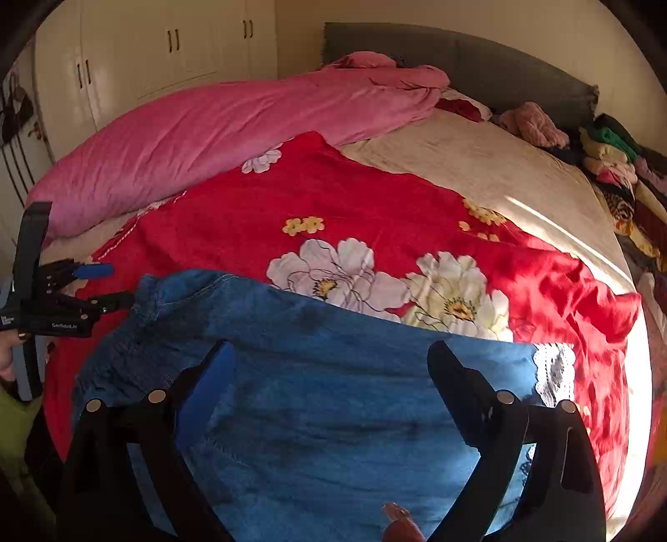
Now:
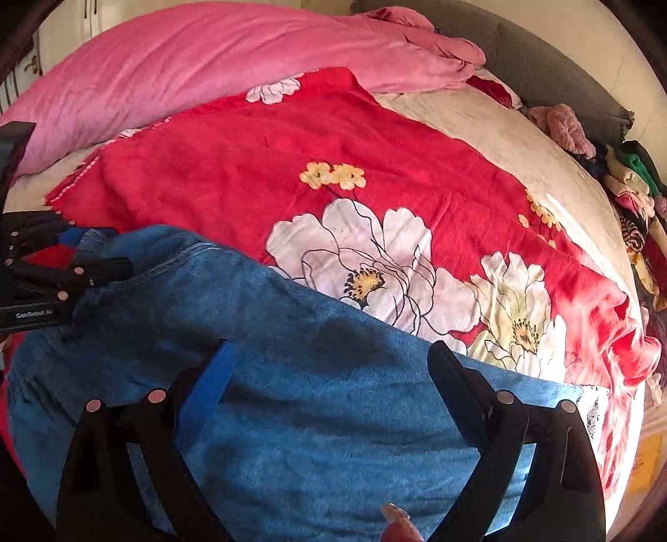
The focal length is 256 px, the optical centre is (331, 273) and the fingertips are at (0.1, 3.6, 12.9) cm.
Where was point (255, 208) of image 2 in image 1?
[257, 253]
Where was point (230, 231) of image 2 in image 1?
[243, 269]
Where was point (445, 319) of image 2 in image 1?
[380, 301]
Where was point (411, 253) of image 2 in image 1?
[358, 266]
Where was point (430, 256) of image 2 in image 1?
[373, 265]
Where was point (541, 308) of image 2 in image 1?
[475, 287]
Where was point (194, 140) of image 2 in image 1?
[210, 211]
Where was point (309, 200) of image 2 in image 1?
[290, 244]
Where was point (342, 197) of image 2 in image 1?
[310, 238]
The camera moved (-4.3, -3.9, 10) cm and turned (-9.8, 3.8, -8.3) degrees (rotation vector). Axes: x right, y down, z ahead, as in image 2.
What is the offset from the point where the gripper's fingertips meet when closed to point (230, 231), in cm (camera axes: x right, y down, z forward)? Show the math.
Same point in image 1: (243, 269)
Lens distortion: too large to triangulate
Depth by eye ≈ 17.1 cm
Right of the camera ≈ -7.2 cm
Down from the camera ≈ -3.0 cm
Offset = (right, down, depth) - fingertips = (-7.2, -3.0, 17.1) - (0.1, 3.6, 12.9) = (-7.3, -6.6, 4.2) cm
Is that point where the fingertips would close? no
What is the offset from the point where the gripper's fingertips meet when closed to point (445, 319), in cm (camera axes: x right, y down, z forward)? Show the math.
Same point in image 1: (380, 301)
Lens distortion: too large to triangulate
Depth by eye ≈ 15.6 cm
Right of the camera ≈ 7.6 cm
Down from the camera ≈ 3.0 cm
Offset = (right, down, depth) - fingertips = (7.6, 3.0, 15.6) - (0.1, 3.6, 12.9) = (7.5, -0.6, 2.7) cm
Is that point where the fingertips would close? no
